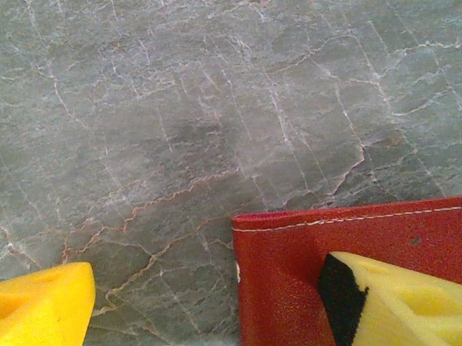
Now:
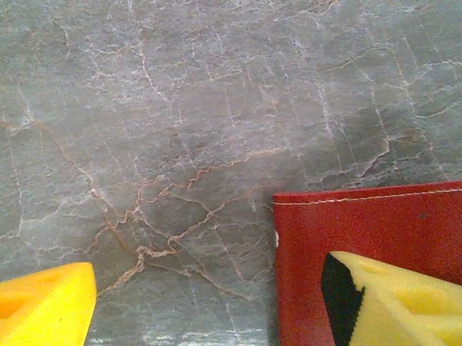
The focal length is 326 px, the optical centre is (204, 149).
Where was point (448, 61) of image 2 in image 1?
[425, 43]
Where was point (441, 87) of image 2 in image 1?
[420, 75]
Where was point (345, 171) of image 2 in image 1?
[313, 190]
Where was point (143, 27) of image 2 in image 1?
[51, 43]
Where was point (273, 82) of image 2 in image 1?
[214, 92]
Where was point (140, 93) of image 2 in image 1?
[55, 123]
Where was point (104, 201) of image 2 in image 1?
[25, 257]
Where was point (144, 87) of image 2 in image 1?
[59, 115]
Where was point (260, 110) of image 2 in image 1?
[202, 127]
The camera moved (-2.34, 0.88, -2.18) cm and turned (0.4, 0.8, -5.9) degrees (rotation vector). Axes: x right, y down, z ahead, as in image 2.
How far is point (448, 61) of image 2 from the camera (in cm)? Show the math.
Same point in image 1: (425, 43)
Lens distortion: small
Without the rotation = (425, 43) rotated by (-0.4, -0.8, 5.9) degrees = (427, 69)
Shift in x = 427 - 448 = -21 px
Pixels from centre = 427 - 204 = 223 px
Depth = (focal length * move right - pixels from centre * move ahead) / shift = (326 * (-2.34) - 223 * (-2.18)) / (-21) = (-762.84 - (-486.14)) / (-21) = -276.7 / (-21) = 13.2 cm
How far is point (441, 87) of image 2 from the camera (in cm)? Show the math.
Same point in image 1: (420, 75)
Lens distortion: small
Without the rotation = (420, 75) rotated by (-0.4, -0.8, 5.9) degrees = (419, 100)
Shift in x = 419 - 441 = -22 px
Pixels from centre = 419 - 204 = 215 px
Depth = (focal length * move right - pixels from centre * move ahead) / shift = (326 * (-2.34) - 215 * (-2.18)) / (-22) = (-762.84 - (-468.7)) / (-22) = -294.14 / (-22) = 13.4 cm
